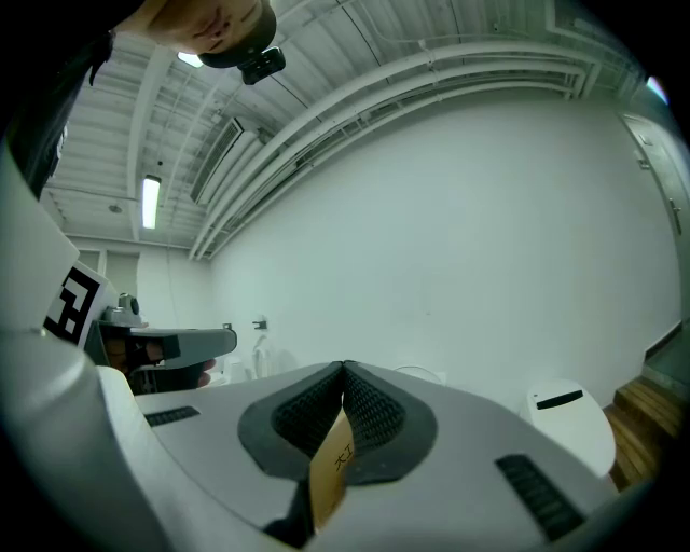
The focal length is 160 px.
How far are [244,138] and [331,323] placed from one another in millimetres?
1837

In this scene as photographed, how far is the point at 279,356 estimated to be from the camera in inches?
62.23

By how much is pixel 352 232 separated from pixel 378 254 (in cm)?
30.1

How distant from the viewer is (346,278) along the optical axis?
1.247 meters

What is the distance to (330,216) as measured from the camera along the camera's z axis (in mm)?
1393

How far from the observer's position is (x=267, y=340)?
1.707m

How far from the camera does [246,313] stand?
6.579 ft

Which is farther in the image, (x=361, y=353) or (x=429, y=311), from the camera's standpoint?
(x=361, y=353)

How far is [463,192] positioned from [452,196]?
0.080 meters

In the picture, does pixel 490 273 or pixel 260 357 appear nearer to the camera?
pixel 490 273

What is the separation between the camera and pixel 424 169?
3.276 ft

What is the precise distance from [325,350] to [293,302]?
551 mm

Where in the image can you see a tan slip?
[334, 463]

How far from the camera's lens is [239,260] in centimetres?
224.8

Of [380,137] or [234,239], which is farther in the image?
[234,239]

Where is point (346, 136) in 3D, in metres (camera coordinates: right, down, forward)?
(0.017, -1.300, 1.252)

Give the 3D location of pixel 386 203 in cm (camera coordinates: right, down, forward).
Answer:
(31.0, -53.5, 113.3)

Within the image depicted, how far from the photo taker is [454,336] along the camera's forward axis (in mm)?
824
